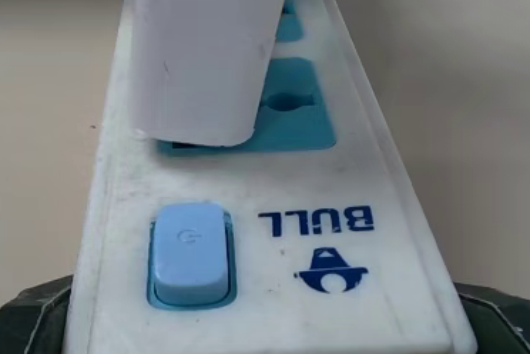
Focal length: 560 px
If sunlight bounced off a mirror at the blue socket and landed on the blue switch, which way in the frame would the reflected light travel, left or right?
left
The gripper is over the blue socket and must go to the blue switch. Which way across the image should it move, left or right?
left
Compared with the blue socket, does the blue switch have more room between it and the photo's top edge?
yes
